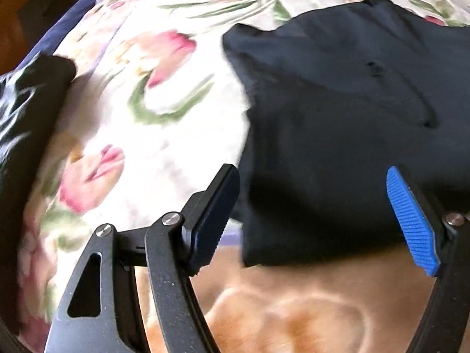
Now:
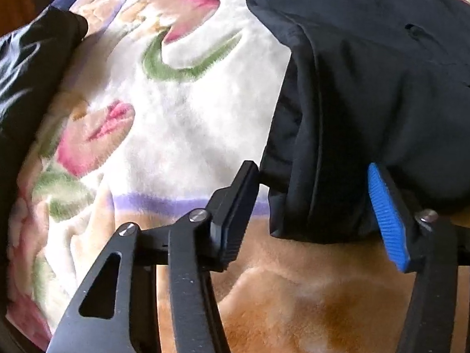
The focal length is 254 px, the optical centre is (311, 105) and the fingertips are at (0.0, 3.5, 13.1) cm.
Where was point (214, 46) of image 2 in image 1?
[192, 90]
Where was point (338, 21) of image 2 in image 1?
[302, 66]
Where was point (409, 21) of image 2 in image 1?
[372, 57]
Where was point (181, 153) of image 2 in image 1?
[167, 194]
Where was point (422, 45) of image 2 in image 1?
[382, 82]
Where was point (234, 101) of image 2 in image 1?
[211, 144]
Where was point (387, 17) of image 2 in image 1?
[350, 56]
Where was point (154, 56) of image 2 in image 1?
[139, 101]
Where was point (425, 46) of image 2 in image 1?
[385, 83]
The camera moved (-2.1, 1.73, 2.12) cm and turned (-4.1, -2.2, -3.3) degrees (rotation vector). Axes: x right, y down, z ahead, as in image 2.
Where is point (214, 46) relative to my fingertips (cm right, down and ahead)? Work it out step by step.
In image 1: (192, 90)
Lens distortion: too large to triangulate
Depth ≈ 22.4 cm
Right of the camera ≈ -9.2 cm
Down from the camera ≈ -5.6 cm
From the fingertips = (right, down, depth) − fingertips = (-9.2, -5.6, 22.4) − (0.0, 3.5, 13.1) = (-9.2, -9.1, 9.3) cm
Between the fingers? no
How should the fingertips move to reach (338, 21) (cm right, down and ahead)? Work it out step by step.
In image 1: (302, 66)
Lens distortion: too large to triangulate
Depth ≈ 20.5 cm
Right of the camera ≈ 2.3 cm
Down from the camera ≈ -7.1 cm
From the fingertips = (right, down, depth) − fingertips = (2.3, -7.1, 20.5) − (0.0, 3.5, 13.1) = (2.3, -10.6, 7.4) cm
Between the fingers? no
